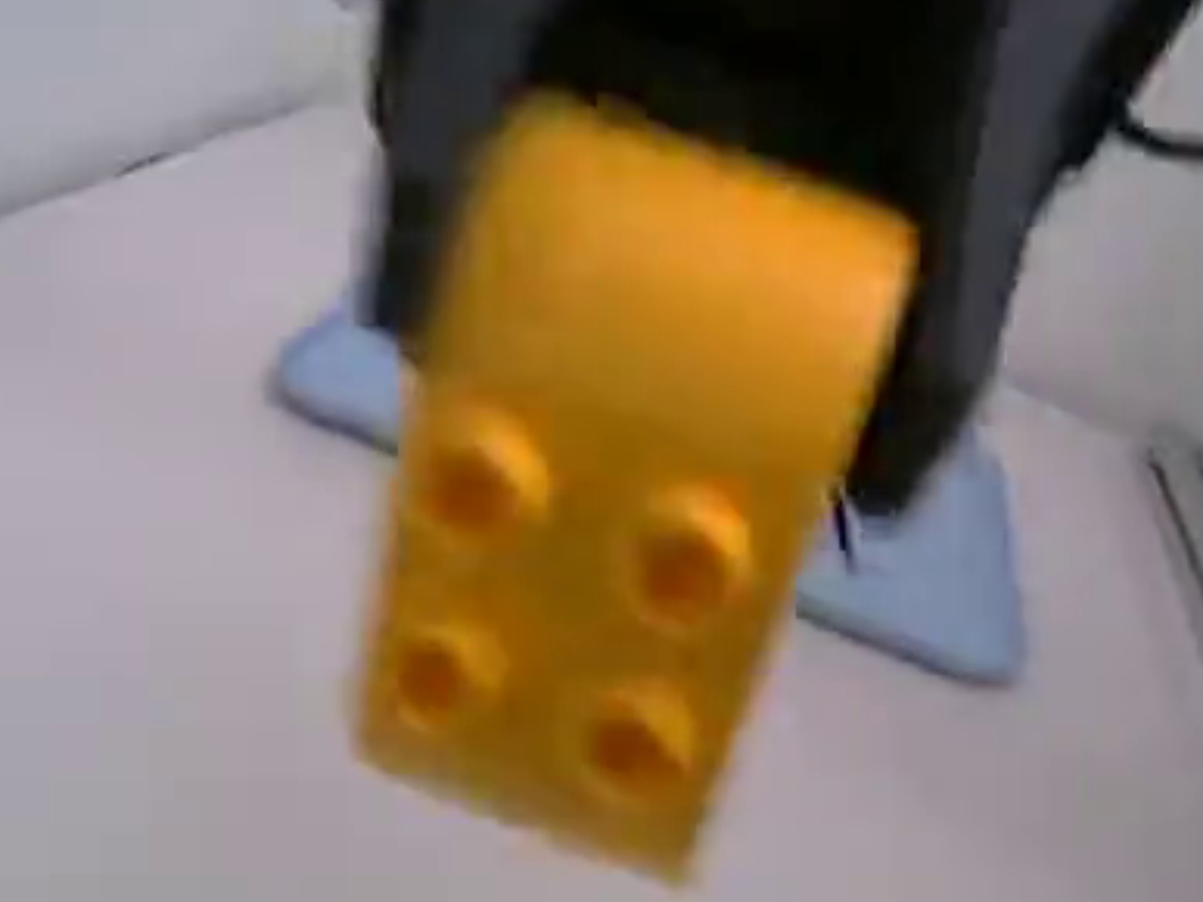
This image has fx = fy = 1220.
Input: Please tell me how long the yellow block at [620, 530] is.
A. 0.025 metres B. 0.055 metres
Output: B. 0.055 metres
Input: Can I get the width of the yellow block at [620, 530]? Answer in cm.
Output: 3.0 centimetres
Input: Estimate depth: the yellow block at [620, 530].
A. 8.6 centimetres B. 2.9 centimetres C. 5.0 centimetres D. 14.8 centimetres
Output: A. 8.6 centimetres
